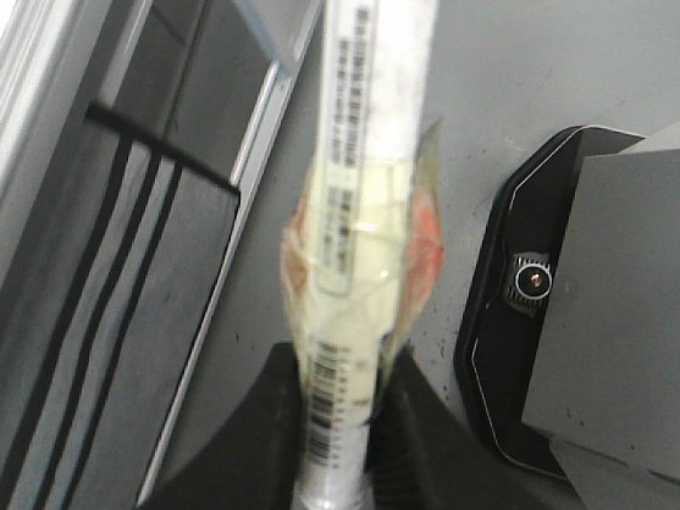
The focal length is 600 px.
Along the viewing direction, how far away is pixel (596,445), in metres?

0.637 metres.

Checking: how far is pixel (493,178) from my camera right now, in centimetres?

102.4 centimetres.

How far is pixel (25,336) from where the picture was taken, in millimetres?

352 millimetres.

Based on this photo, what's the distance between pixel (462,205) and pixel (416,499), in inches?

38.6 inches.

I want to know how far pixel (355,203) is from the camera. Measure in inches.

3.4 inches.

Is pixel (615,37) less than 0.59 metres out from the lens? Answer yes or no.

No.

